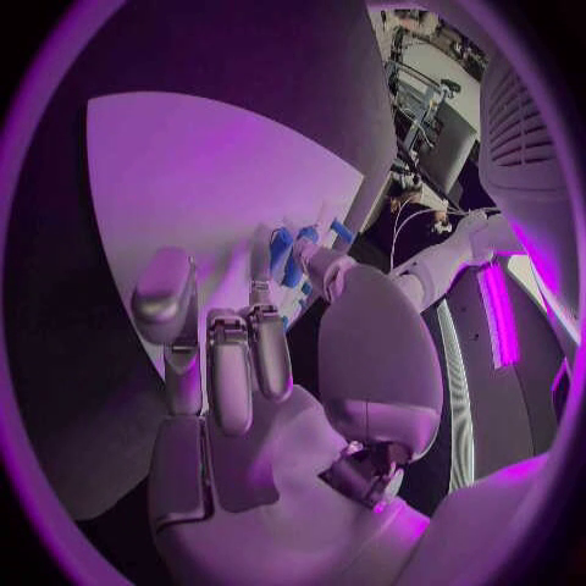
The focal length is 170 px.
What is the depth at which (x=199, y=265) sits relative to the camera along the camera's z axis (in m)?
0.105

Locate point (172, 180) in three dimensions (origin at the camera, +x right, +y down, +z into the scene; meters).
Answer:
(-0.056, -0.043, 0.061)

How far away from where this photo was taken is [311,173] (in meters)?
0.151

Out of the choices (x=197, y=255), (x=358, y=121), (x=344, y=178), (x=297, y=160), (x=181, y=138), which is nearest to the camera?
(x=181, y=138)

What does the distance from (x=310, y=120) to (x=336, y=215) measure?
7.37 inches

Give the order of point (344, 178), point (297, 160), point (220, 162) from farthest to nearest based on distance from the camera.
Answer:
1. point (344, 178)
2. point (297, 160)
3. point (220, 162)

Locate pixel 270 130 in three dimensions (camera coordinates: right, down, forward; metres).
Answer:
(-0.012, -0.085, 0.087)

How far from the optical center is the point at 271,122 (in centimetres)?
8.4

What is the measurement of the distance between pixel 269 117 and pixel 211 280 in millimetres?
103

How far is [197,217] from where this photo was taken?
3.33 inches

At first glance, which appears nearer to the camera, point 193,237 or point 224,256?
point 193,237

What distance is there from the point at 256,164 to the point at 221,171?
27mm

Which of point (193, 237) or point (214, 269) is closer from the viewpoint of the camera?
point (193, 237)

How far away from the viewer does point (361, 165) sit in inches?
9.97

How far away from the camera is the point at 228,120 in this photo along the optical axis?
6.5cm

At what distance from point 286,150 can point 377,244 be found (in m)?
2.910

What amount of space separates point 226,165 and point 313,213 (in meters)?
0.139

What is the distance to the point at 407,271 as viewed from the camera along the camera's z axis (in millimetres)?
342

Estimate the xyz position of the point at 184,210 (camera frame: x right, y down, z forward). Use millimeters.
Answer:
(-57, -36, 75)

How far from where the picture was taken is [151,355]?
0.101 meters

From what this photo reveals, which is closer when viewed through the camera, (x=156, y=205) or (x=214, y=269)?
(x=156, y=205)

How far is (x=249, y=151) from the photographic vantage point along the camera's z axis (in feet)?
0.285

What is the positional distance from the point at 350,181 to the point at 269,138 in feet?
0.687
